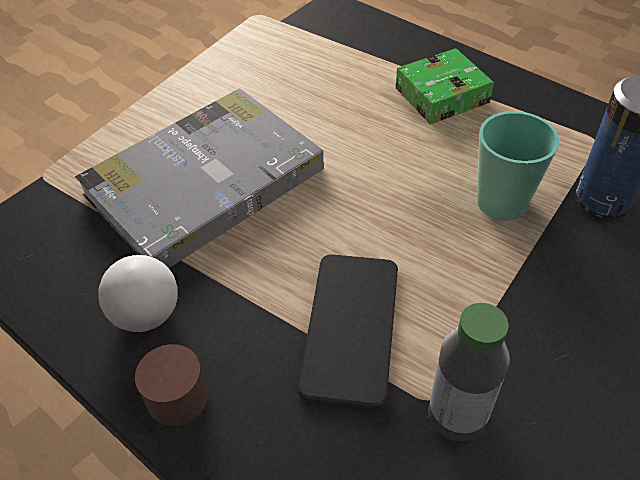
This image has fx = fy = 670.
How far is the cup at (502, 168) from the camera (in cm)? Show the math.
True size ~ 10.1 cm
Opposite edges: (482, 211), (530, 114)
Size in the image = sqrt((530 - 482)**2 + (211 - 114)**2) = 108 px
Depth = focal length * true size / size in the image = 670 * 10.1 / 108 = 62.7 cm
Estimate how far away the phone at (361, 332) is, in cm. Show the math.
True size ~ 6.9 cm
Opposite edges: (309, 327), (391, 335)
Size in the image = sqrt((391 - 309)**2 + (335 - 327)**2) = 82 px
Depth = focal length * true size / size in the image = 670 * 6.9 / 82 = 56.4 cm
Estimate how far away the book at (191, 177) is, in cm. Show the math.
True size ~ 20.7 cm
Opposite edges: (113, 227), (281, 120)
Size in the image = sqrt((281 - 113)**2 + (227 - 120)**2) = 199 px
Depth = focal length * true size / size in the image = 670 * 20.7 / 199 = 69.7 cm
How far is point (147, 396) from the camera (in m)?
0.497
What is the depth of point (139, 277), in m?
0.540
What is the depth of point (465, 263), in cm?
61.9
